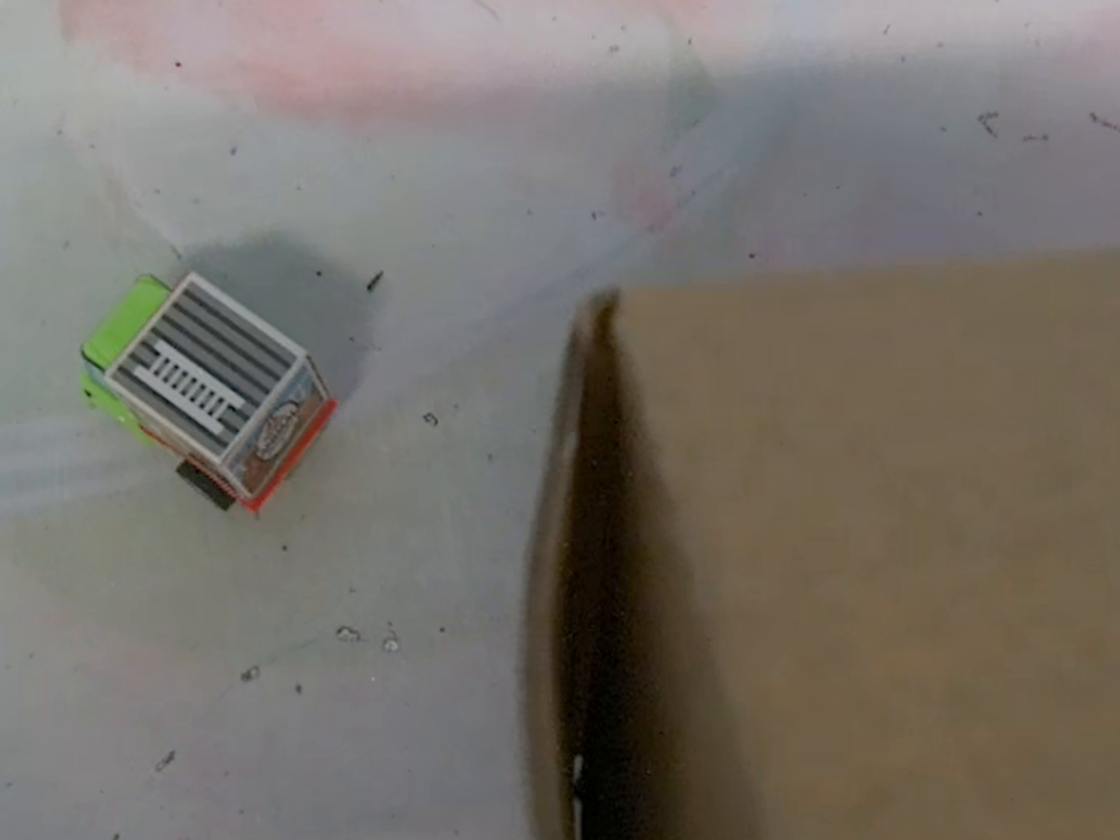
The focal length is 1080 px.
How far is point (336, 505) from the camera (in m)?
0.238
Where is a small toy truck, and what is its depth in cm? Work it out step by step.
Location: (194, 373)
Edges: (114, 311), (299, 457)
Size in the image = √((299 − 114)² + (457 − 311)²) = 236 px
Physical size ≈ 4.6 cm
Depth = focal length × physical size / size in the image = 1080 × 4.6 / 236 = 21.1 cm
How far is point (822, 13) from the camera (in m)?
0.280
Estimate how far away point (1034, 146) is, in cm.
27.3
